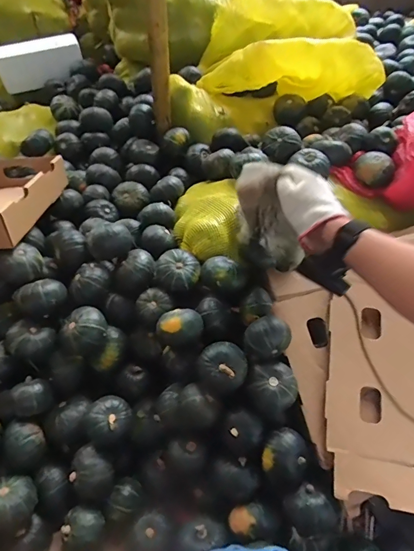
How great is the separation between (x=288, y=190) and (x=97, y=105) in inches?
31.20

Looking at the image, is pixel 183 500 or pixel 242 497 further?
pixel 183 500

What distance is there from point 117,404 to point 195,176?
2.121 ft

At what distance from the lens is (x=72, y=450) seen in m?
0.730

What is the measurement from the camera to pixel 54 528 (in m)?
0.646

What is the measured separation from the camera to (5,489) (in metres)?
0.617

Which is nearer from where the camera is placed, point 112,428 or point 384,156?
point 112,428

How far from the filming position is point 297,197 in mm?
538

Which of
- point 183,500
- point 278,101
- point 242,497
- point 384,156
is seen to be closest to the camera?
point 242,497

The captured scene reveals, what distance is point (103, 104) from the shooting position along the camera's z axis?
112.0 centimetres

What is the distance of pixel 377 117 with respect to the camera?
1.138 m

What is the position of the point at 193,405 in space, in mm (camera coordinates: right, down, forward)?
(-22, 209, 628)

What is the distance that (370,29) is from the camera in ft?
4.893

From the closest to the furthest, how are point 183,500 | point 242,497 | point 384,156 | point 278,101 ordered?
point 242,497 < point 183,500 < point 384,156 < point 278,101

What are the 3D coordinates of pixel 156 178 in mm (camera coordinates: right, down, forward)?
(-129, -249, 1005)

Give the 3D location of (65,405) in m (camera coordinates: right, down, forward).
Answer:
(-0.252, 0.231, 0.696)

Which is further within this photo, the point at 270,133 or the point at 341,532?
the point at 270,133

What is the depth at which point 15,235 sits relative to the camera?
68.1 centimetres

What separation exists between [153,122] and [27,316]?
0.621 meters

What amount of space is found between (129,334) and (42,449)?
0.240m

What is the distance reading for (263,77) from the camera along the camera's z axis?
3.586 feet

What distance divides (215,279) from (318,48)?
68.4cm

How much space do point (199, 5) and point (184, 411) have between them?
112.1cm
